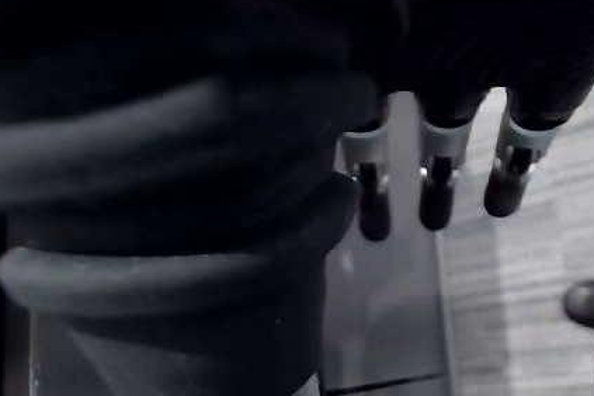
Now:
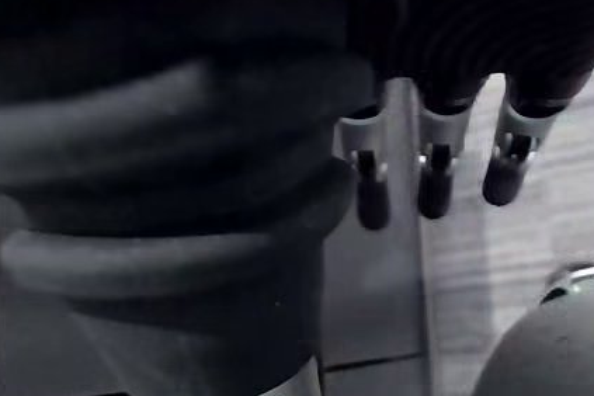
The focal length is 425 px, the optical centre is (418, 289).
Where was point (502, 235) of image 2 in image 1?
[513, 254]
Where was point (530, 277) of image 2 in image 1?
[543, 294]
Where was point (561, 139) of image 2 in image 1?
[568, 158]
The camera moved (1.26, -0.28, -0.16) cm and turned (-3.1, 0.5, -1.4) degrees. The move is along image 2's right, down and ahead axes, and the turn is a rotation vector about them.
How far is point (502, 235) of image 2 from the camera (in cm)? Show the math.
Match in image 1: (513, 254)
Lens distortion: small
With the camera's turn undone = (513, 254) rotated by (3.1, -0.5, 1.4) degrees = (511, 233)
Disparity in x = 511 − 502 = 9 px, too small to triangulate
Depth ≈ 60.2 cm
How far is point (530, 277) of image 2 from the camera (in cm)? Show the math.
Match in image 1: (543, 294)
Lens distortion: small
With the camera's turn undone = (543, 294) rotated by (3.1, -0.5, 1.4) degrees = (539, 274)
Disparity in x = 539 − 530 = 9 px, too small to triangulate
Depth ≈ 58.4 cm
